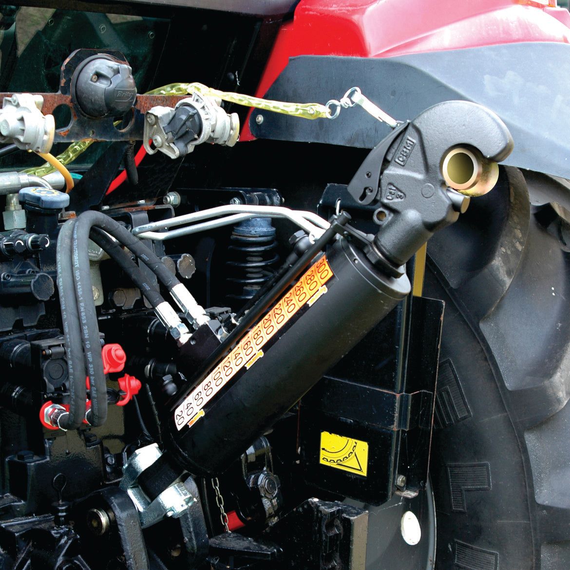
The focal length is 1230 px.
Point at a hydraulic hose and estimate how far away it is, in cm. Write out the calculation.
Location: (70, 331)
Edges: (65, 223), (77, 426)
Size in the image = sqrt((77 - 65)**2 + (426 - 223)**2) = 203 px
Physical size ~ 29.2 cm
Depth = focal length * physical size / size in the image = 1230 * 29.2 / 203 = 176.9 cm
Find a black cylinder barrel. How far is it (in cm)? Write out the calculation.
Location: (281, 358)
Edges: (177, 459), (373, 267)
Size in the image = sqrt((373 - 177)**2 + (459 - 267)**2) = 274 px
Physical size ~ 38.7 cm
Depth = focal length * physical size / size in the image = 1230 * 38.7 / 274 = 173.7 cm
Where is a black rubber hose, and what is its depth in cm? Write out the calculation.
Location: (87, 298)
Edges: (96, 425), (104, 215)
Size in the image = sqrt((104 - 96)**2 + (425 - 215)**2) = 210 px
Physical size ~ 30.3 cm
Depth = focal length * physical size / size in the image = 1230 * 30.3 / 210 = 177.5 cm
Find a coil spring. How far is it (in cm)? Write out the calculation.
Location: (251, 257)
Edges: (239, 299), (261, 218)
Size in the image = sqrt((261 - 239)**2 + (299 - 218)**2) = 84 px
Physical size ~ 14.4 cm
Depth = focal length * physical size / size in the image = 1230 * 14.4 / 84 = 210.9 cm
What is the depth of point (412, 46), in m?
1.896
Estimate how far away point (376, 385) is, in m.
1.921
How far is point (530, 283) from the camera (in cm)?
192.0
